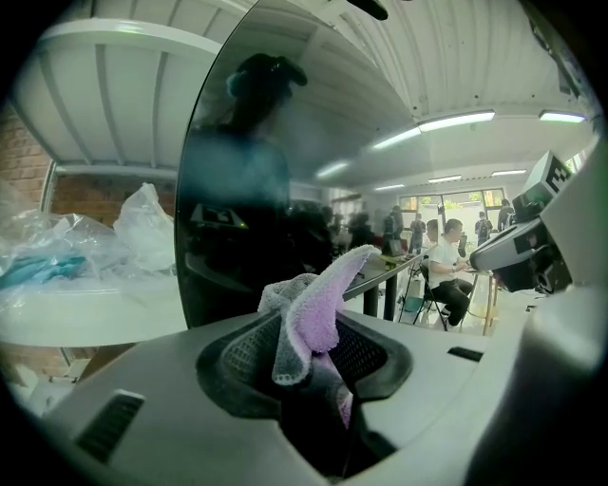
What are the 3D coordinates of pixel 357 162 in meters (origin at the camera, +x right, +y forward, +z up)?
(0.074, 0.171, 0.105)

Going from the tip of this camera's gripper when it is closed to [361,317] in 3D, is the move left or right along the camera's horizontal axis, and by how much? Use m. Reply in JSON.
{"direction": "right", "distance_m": 0.028}

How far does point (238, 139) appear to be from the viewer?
0.282ft

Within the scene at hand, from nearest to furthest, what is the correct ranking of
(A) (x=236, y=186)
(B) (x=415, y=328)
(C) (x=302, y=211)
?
(B) (x=415, y=328) < (A) (x=236, y=186) < (C) (x=302, y=211)

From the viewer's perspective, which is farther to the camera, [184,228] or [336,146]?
[336,146]

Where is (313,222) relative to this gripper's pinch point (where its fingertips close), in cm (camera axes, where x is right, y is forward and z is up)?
(0.3, 2.6, 7.1)

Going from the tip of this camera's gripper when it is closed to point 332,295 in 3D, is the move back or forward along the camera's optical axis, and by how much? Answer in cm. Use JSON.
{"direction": "back", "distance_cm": 2.6}

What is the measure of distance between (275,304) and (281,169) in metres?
0.10

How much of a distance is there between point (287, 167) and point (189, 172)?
7.3 centimetres

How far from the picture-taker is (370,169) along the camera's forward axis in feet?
0.63

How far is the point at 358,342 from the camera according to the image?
0.06 metres

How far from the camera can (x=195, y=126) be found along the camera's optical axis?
0.07 meters

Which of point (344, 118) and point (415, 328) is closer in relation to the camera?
point (415, 328)

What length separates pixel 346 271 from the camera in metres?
0.09

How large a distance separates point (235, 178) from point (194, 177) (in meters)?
0.03

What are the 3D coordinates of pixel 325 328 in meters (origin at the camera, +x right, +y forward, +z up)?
(0.014, 0.079, -0.054)

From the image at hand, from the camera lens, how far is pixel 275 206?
0.358 ft

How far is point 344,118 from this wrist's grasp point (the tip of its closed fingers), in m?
0.22

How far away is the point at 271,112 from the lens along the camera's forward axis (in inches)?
3.80

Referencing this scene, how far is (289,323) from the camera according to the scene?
0.08 meters

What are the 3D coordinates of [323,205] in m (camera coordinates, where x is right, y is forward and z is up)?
(0.021, 0.142, 0.036)

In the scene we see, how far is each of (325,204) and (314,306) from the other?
0.326 ft

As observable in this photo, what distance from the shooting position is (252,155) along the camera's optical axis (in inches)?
3.69

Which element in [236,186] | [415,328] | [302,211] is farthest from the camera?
[302,211]

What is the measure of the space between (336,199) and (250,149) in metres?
0.10

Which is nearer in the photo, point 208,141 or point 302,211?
point 208,141

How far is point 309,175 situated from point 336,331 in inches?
5.00
